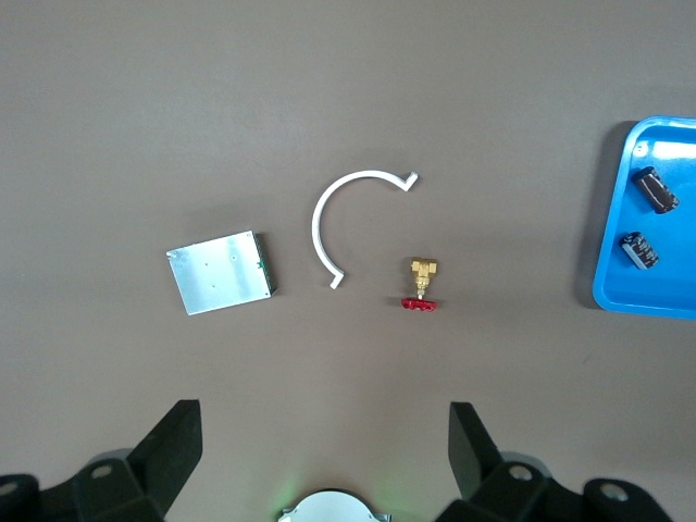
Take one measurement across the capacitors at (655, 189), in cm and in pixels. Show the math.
Physical span ≈ 6.4 cm
Edges: (642, 171), (670, 210)
Span in the image = √((670 - 642)² + (210 - 171)²) = 48 px
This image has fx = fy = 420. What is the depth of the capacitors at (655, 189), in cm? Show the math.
Depth = focal length × physical span / span in the image = 420 × 6.4 / 48 = 56.0 cm
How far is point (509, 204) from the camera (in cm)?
59.6
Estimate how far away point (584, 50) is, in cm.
54.8
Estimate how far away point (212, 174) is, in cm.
60.7
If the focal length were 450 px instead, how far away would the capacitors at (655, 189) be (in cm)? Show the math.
Depth = focal length × physical span / span in the image = 450 × 6.4 / 48 = 60.0 cm
